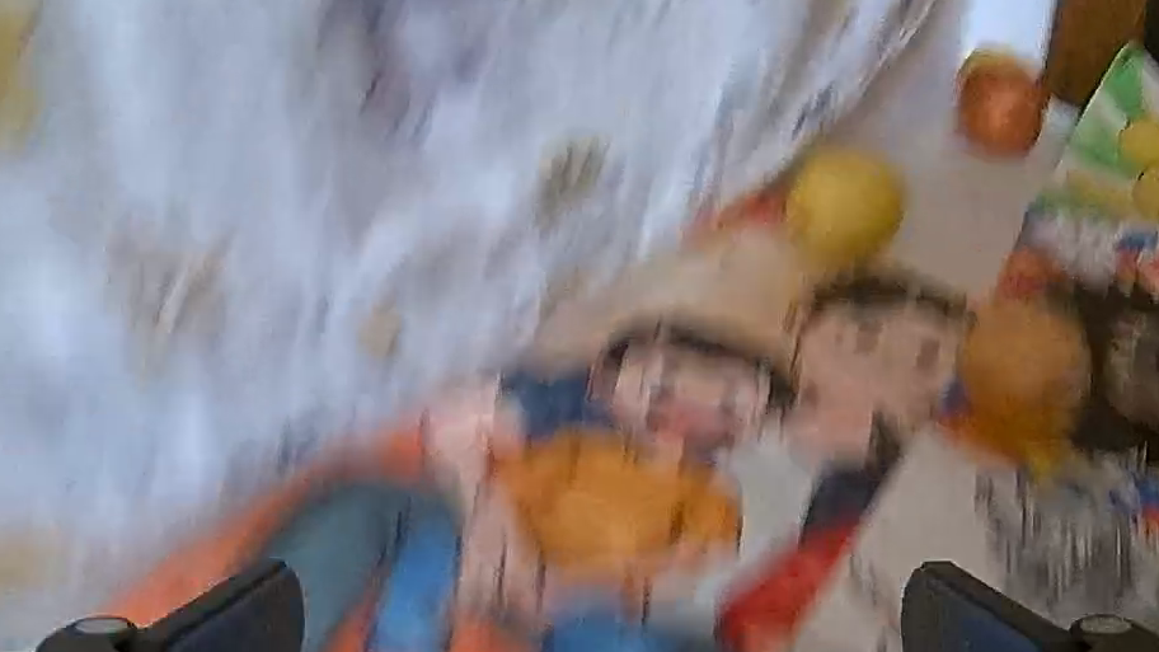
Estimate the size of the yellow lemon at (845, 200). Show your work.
Actual span ~ 5.7 cm
Edge pixels: (832, 268), (856, 151)
Span in pixels = sqrt((856 - 832)**2 + (268 - 151)**2) = 119 px
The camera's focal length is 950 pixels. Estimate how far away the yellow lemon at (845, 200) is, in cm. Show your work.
Depth = focal length * actual span / span in pixels = 950 * 5.7 / 119 = 45.5 cm
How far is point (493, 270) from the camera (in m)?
0.271
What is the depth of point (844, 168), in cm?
42.7
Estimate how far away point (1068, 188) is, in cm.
57.1
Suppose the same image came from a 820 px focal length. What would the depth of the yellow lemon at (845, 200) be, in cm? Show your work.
Depth = focal length * actual span / span in pixels = 820 * 5.7 / 119 = 39.3 cm
